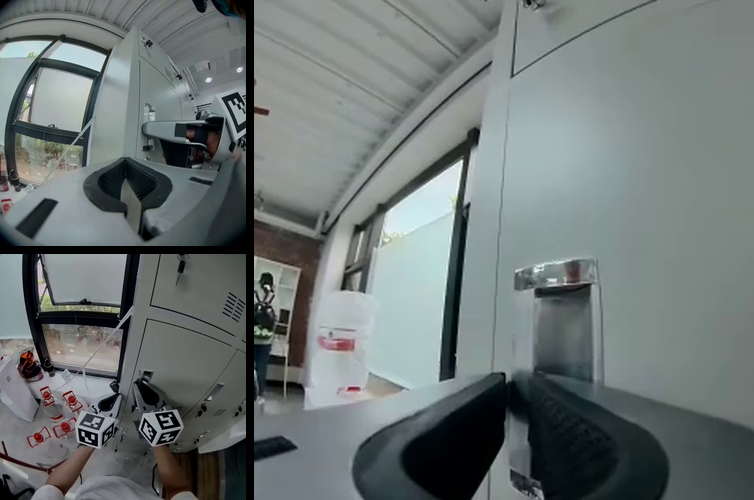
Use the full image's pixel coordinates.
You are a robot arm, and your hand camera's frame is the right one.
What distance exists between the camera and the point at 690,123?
3.70 inches

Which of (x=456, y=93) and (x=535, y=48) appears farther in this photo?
(x=456, y=93)

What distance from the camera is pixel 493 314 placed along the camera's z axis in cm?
13.1

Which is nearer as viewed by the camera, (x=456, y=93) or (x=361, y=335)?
(x=361, y=335)

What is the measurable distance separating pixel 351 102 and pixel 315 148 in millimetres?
881

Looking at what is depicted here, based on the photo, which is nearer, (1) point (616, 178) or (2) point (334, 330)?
(1) point (616, 178)

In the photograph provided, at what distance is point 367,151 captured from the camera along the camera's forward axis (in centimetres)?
229.5

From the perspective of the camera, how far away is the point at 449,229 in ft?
5.356

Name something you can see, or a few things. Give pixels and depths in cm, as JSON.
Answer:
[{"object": "chrome handle", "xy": [555, 279], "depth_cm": 11.3}]

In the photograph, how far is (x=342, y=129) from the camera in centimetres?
194.7

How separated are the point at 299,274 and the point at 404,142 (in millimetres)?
3079

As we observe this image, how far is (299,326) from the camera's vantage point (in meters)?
3.055

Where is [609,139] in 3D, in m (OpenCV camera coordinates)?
(0.056, -0.060, 0.116)

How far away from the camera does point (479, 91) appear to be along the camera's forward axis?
138.4 cm

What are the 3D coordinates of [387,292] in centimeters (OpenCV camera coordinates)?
(-109.0, 38.8, 209.9)

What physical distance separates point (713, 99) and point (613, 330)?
0.363 ft

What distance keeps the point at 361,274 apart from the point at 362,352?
1950 mm

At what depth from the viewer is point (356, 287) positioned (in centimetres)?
277.8
